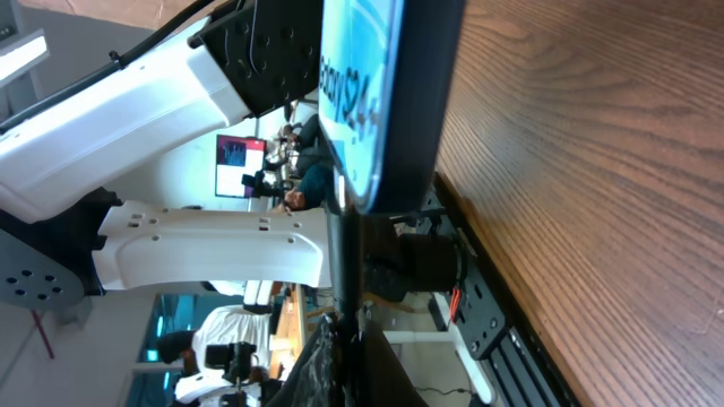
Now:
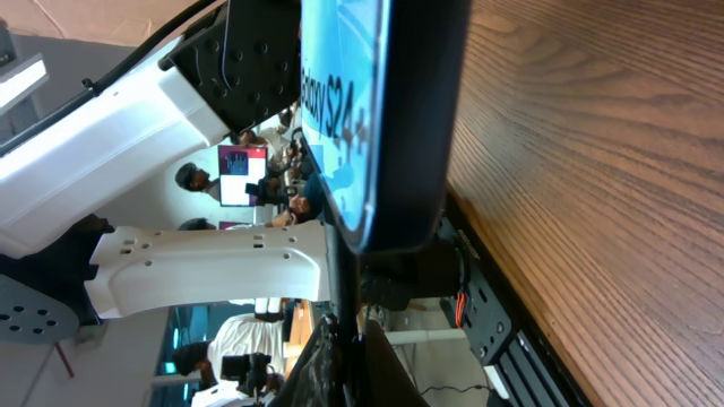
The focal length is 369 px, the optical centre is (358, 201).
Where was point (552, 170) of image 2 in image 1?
[554, 173]
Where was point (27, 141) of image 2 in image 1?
[49, 107]
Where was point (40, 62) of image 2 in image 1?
[41, 38]
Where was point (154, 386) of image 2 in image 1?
[135, 372]
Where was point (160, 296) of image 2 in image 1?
[163, 271]
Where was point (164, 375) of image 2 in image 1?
[146, 363]
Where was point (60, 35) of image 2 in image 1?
[71, 11]
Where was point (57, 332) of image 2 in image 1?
[60, 300]
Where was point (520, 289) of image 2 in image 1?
[515, 288]
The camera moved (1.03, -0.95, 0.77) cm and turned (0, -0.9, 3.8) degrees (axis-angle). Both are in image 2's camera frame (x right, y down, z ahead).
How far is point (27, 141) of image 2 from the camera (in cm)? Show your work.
Match in image 1: (49, 107)
Lens distortion: small
Without the rotation = (49, 107) rotated by (0, 0.9, -3.8) degrees = (53, 128)
Parallax in x = 53 - 27 = 26 px
Pixels from centre = 53 - 358 = -305 px
Depth = (focal length * move right - pixels from centre * move ahead) / parallax = (369 * 1.03 - (-305) * 0.77) / 26 = (380.07 - (-234.85)) / 26 = 614.92 / 26 = 23.7 cm
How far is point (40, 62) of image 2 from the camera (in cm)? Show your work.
Match in image 1: (41, 38)
Lens distortion: small
Without the rotation = (41, 38) rotated by (0, 0.9, -3.8) degrees = (41, 61)
Parallax in x = 41 - 40 = 1 px, too small to triangulate
Estimated depth: about 294.8 cm
